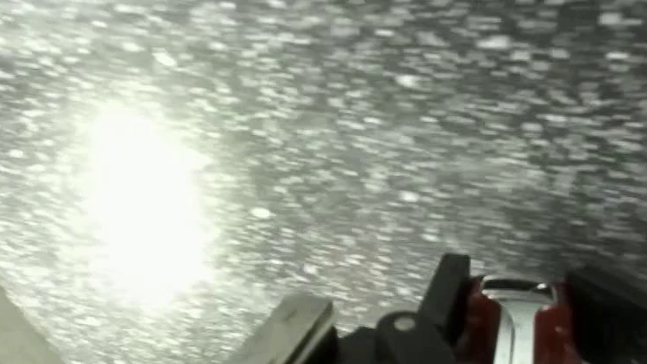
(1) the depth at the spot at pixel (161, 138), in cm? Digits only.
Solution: 22.2
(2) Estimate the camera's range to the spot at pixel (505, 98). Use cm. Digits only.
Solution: 16.7
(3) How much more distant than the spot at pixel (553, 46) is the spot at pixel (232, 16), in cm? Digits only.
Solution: 2.8
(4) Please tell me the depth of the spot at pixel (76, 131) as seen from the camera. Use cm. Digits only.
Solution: 23.4
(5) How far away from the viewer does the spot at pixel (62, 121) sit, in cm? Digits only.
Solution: 23.3
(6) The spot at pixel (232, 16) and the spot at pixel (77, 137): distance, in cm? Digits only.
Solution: 8.6
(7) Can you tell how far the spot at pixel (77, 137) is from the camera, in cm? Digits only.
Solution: 23.6
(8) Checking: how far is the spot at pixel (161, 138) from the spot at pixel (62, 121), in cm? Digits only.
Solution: 3.7
